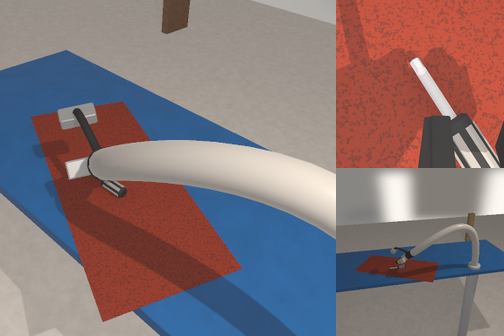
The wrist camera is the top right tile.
Could you figure out which of pixel (x=448, y=27) and the screwdriver located at (x=466, y=140) is farther away?
Answer:
I'd go with pixel (x=448, y=27).
Is pixel (x=406, y=4) further away from the camera than pixel (x=416, y=146)?
Answer:
yes
Quick one: depth of pixel (x=368, y=75)? Roughly is fine.
Answer:
Depth: 18 cm.
how far is the screwdriver located at (x=466, y=140) from pixel (x=416, y=146) in real life
Roughly is fine.
Answer:
About 4 cm.
From this vantage point, how far off is pixel (x=489, y=94)? Roughly is fine.
Answer:
Pixel (x=489, y=94) sits about 19 cm away.
